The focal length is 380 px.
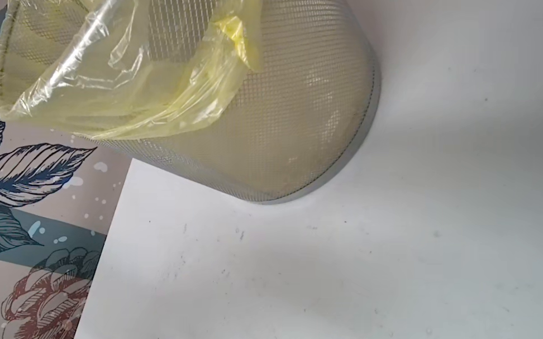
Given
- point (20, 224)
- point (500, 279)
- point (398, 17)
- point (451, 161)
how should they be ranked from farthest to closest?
point (20, 224), point (398, 17), point (451, 161), point (500, 279)

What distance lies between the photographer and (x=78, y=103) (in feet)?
0.634

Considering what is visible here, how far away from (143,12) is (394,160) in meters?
0.271

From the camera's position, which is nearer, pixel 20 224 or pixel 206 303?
pixel 206 303

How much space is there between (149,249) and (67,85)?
0.380 meters

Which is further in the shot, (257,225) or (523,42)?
(257,225)

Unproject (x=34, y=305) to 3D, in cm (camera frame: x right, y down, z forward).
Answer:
(-41.4, 22.4, 57.0)

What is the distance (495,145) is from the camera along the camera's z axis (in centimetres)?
34.3

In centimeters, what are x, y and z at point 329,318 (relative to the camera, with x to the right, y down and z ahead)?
(4.9, 12.7, 35.9)

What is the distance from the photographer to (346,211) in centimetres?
38.7

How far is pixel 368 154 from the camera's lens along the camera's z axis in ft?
1.297

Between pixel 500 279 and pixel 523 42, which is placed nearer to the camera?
pixel 500 279

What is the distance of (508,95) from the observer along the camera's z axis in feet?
1.154

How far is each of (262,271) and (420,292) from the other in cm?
14.9

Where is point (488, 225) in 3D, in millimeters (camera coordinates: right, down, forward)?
(152, 40, 326)

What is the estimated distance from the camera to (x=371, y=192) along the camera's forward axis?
1.251ft

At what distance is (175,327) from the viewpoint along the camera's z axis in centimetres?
45.0

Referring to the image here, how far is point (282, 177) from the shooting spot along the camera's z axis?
1.243 feet

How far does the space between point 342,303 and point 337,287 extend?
1.4cm

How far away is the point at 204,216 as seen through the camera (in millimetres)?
486

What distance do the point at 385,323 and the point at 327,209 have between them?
0.357 feet

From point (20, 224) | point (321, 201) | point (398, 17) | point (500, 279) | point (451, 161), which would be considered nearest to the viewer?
point (500, 279)

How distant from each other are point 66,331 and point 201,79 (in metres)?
0.617
